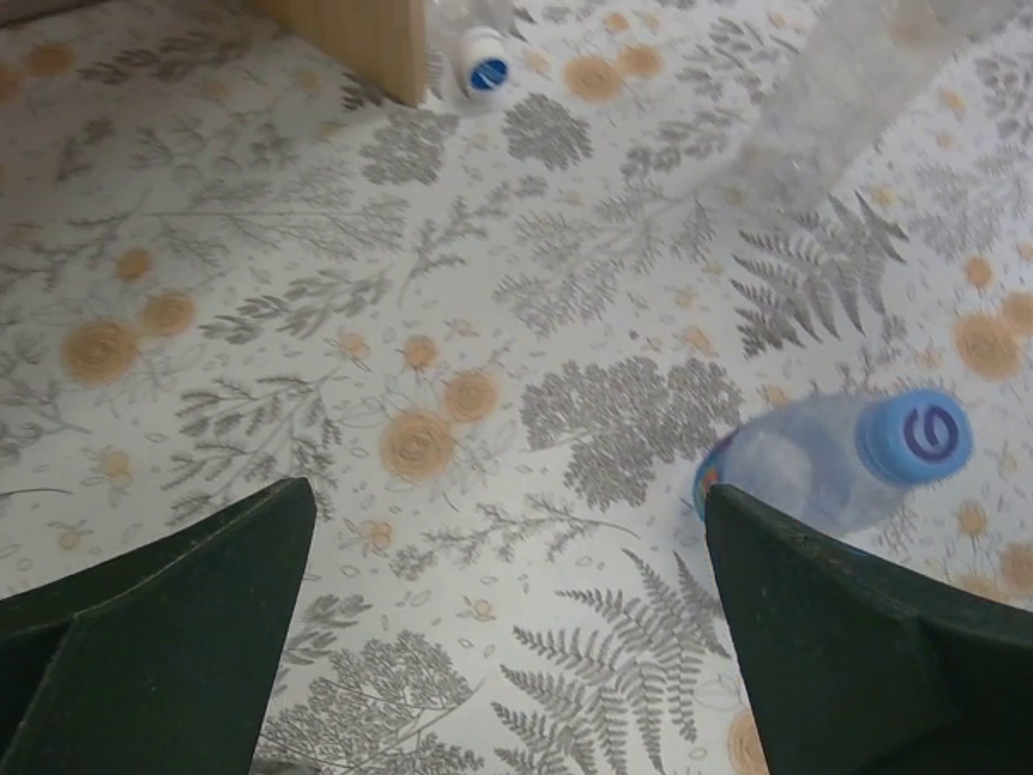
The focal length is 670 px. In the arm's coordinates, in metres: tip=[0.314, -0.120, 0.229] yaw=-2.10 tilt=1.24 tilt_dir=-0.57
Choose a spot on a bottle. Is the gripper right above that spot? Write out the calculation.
Bottle: pixel (832, 461)
Spot straight below the gripper: (461, 597)
Gap right in the image ≈ 0.128 m
Gap up in the image ≈ 0.037 m
Image right, in the arm's axes = (cos(yaw), sin(yaw)) = (cos(-2.10), sin(-2.10)) = (-0.505, -0.863)
Image up, in the arm's axes = (-sin(yaw), cos(yaw)) = (0.863, -0.505)
Move = gap right * image right + gap up * image up = 0.128 * (-0.505, -0.863) + 0.037 * (0.863, -0.505) = (-0.033, -0.129) m
New position = tip + move = (0.314, -0.120) + (-0.033, -0.129) = (0.281, -0.249) m
Length of the move = sqrt((-0.033)^2 + (-0.129)^2) = 0.133 m
Lined up (within 0.02 m)? 0.133 >= 0.02, so no
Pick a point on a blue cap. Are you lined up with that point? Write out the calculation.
Blue cap: pixel (915, 440)
Spot straight below the gripper: (461, 597)
Gap right in the image ≈ 0.139 m
Gap up in the image ≈ 0.035 m
Image right, in the arm's axes = (cos(yaw), sin(yaw)) = (cos(-2.10), sin(-2.10)) = (-0.505, -0.863)
Image up, in the arm's axes = (-sin(yaw), cos(yaw)) = (0.863, -0.505)
Move = gap right * image right + gap up * image up = 0.139 * (-0.505, -0.863) + 0.035 * (0.863, -0.505) = (-0.040, -0.138) m
New position = tip + move = (0.314, -0.120) + (-0.040, -0.138) = (0.274, -0.258) m
Length of the move = sqrt((-0.040)^2 + (-0.138)^2) = 0.144 m
Lined up (within 0.02 m)? 0.144 >= 0.02, so no
